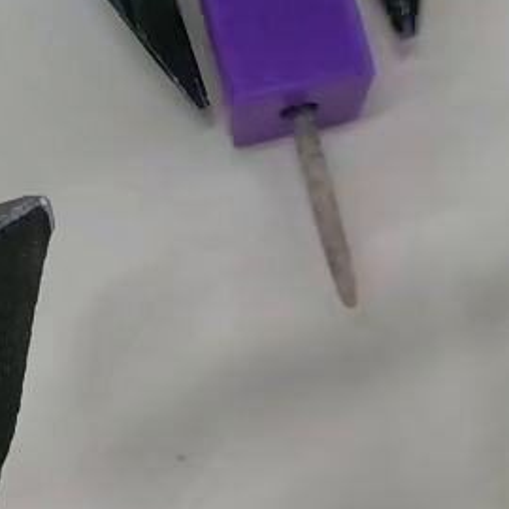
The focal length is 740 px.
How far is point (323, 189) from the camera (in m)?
0.152
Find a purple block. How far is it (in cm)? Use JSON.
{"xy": [281, 14], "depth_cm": 14.1}
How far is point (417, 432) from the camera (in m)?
0.136
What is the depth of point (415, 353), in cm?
14.1
